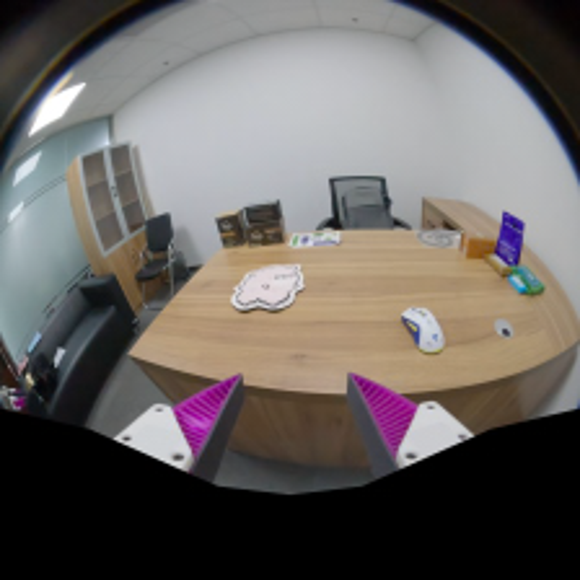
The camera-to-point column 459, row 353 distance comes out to 334 mm.
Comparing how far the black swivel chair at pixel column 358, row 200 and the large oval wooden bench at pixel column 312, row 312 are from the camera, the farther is the black swivel chair.
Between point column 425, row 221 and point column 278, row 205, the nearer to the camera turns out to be point column 278, row 205.
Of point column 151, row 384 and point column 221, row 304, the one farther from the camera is point column 151, row 384.
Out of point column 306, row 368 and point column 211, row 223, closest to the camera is point column 306, row 368.
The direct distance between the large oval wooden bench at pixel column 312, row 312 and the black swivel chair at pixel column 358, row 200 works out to 1146 mm.
